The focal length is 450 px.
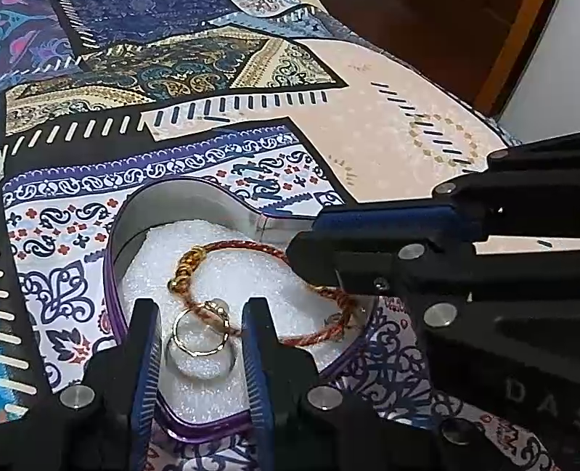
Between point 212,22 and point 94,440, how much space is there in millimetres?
458

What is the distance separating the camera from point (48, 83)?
0.27 metres

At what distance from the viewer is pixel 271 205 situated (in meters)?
0.22

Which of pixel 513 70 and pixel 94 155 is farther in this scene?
pixel 513 70

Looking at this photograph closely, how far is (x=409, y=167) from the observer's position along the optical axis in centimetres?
27.3

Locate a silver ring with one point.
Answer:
(203, 363)

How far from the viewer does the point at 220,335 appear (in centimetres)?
14.4

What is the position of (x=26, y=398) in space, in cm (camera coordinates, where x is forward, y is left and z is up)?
(13.0, 9.0, -6.1)

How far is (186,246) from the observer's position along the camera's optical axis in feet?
0.55

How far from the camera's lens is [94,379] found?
84 millimetres

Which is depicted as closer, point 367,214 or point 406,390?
point 367,214

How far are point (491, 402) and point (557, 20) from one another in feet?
4.00

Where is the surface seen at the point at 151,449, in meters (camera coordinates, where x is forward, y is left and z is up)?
(0.136, 0.044, -0.075)

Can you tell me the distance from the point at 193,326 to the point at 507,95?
50.52 inches

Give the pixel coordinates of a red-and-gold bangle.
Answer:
(261, 250)

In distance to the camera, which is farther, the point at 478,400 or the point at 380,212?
the point at 380,212

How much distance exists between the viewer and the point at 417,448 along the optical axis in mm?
74

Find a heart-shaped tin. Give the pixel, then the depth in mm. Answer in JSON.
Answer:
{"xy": [134, 216], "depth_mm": 159}

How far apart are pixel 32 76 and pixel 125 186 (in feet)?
0.65

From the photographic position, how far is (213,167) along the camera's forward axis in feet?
0.74
